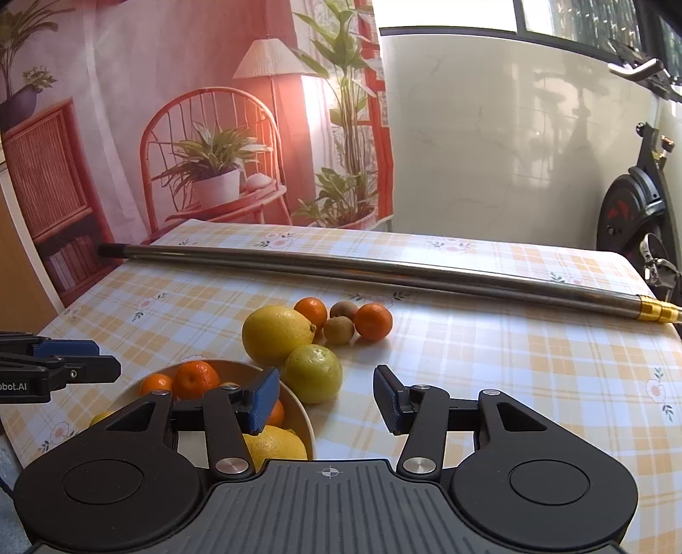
viewer distance to the point at (280, 227) ... 58 centimetres.
viewer distance to the point at (565, 118) ... 88 centimetres.
viewer distance to the point at (462, 376) ... 25 centimetres.
viewer distance to the point at (512, 195) ... 118 centimetres.
viewer distance to the point at (325, 181) ... 102 centimetres.
viewer distance to the point at (79, 134) ... 50 centimetres.
the point at (383, 222) depth (from camera) ... 129 centimetres.
d(the point at (280, 227), the point at (565, 118)) ... 128 centimetres.
